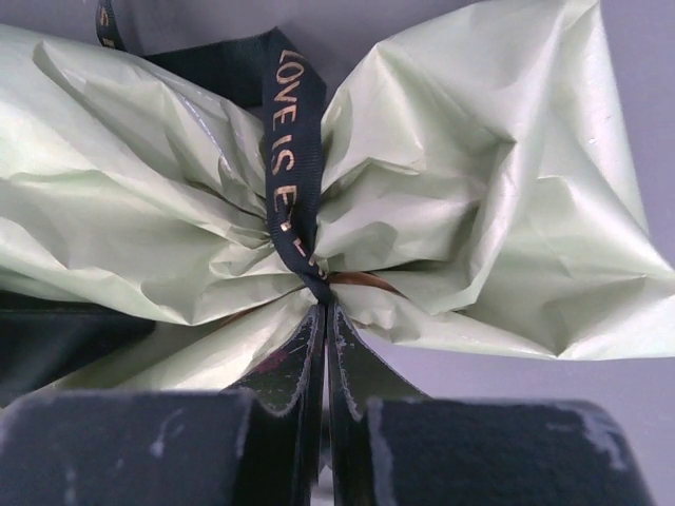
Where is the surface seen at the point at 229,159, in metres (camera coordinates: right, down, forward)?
(-0.036, -0.032, 0.136)

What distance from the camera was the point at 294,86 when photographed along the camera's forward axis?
0.130 meters

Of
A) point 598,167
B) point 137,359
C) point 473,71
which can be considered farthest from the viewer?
point 137,359

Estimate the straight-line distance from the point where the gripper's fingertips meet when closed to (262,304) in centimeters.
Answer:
2.4

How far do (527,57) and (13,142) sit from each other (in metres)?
0.135

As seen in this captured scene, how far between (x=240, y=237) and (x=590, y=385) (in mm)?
183

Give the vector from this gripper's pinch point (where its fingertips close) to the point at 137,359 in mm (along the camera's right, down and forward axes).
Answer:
(-90, 28, 44)

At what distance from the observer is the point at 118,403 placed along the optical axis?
0.033 m

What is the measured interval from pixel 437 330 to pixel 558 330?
0.125ft

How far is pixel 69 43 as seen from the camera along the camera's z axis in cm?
11.9

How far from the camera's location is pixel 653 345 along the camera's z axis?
0.126m

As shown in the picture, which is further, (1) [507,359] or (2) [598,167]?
(1) [507,359]

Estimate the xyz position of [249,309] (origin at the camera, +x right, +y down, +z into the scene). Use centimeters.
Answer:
(-3.3, 2.0, 15.7)

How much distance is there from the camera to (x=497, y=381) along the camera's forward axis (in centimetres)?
20.6

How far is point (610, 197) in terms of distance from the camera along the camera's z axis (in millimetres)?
115

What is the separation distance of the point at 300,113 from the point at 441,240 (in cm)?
5.8

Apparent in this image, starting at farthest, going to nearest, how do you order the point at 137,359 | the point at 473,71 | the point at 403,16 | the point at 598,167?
the point at 137,359 > the point at 403,16 > the point at 598,167 > the point at 473,71

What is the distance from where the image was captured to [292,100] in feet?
0.421

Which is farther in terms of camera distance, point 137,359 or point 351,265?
point 137,359

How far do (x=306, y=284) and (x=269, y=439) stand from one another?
0.334 feet

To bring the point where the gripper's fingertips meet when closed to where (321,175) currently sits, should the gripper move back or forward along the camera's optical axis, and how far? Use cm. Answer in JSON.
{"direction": "back", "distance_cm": 2.3}

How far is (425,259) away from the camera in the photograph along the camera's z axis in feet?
0.439

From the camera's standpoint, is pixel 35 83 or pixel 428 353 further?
pixel 428 353

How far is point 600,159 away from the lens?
125mm

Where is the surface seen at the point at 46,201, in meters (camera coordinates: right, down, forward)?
(-0.087, -0.016, 0.122)

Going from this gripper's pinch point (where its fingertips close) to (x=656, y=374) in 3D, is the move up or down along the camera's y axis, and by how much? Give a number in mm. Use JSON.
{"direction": "down", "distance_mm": 36}

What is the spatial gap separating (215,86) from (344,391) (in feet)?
0.465
